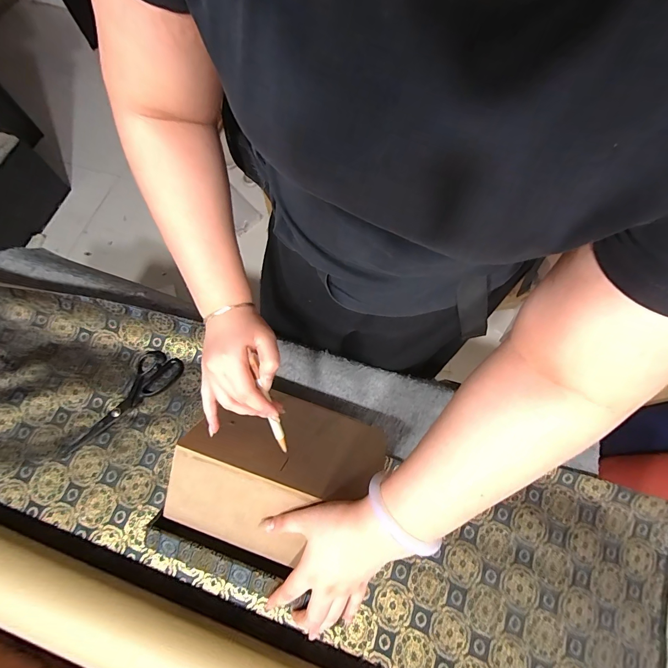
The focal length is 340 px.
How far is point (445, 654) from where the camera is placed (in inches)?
20.56

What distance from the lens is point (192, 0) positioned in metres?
0.202

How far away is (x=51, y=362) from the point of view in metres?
0.663

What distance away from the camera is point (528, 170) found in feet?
0.547

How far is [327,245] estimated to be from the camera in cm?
33.8

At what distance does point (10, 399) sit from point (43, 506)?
8.30 inches

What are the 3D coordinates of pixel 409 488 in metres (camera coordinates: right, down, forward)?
(0.067, 0.138, 0.306)

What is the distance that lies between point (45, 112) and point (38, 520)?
2197mm

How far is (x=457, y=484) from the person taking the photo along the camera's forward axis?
0.948ft

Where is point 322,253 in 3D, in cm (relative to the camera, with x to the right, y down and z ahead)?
(-1.2, -8.3, 35.5)

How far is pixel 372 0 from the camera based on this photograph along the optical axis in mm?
165

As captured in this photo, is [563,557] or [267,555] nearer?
[267,555]

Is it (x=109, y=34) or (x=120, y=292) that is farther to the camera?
(x=120, y=292)

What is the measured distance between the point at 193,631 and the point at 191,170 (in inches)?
26.34

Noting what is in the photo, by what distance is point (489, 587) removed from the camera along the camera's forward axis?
55.3 centimetres

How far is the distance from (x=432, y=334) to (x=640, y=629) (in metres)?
0.590

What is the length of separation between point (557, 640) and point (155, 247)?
6.082 ft

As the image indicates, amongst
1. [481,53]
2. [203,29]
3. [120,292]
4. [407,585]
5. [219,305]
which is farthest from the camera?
[120,292]

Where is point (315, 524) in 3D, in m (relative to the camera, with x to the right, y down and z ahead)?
(-0.020, 0.200, 0.361)

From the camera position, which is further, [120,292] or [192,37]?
[120,292]

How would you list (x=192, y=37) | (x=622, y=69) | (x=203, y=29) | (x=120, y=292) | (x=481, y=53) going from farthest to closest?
(x=120, y=292) > (x=192, y=37) > (x=203, y=29) > (x=481, y=53) > (x=622, y=69)

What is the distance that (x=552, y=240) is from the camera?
7.97 inches

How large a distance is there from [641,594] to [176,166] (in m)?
0.926
